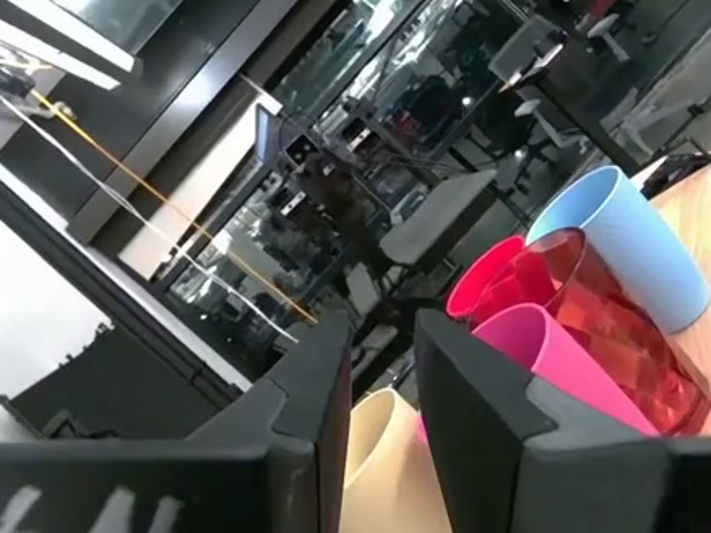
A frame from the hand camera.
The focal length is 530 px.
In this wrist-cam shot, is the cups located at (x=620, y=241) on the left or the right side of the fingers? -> Right, as far as I can tell.
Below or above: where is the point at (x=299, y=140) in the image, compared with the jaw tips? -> In the image, the point at (x=299, y=140) is above the jaw tips.
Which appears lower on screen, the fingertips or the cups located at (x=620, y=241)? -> The fingertips are lower in the photo.
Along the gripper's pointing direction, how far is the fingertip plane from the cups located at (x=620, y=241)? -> Looks like 21.0cm.
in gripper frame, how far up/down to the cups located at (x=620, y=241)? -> Shift 5.9cm down.
